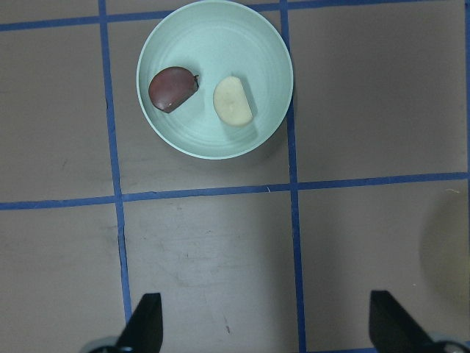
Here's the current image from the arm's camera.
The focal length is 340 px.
Which way to the plate at (219, 40) from the tool tip, left or right?

Left

As viewed from the wrist camera, by how much is the plate at (219, 40) above or below the gripper's line?

Up: 20.8 cm

Robot self-check: advance 18 cm in gripper direction; still short of the plate at (219, 40)?

Yes

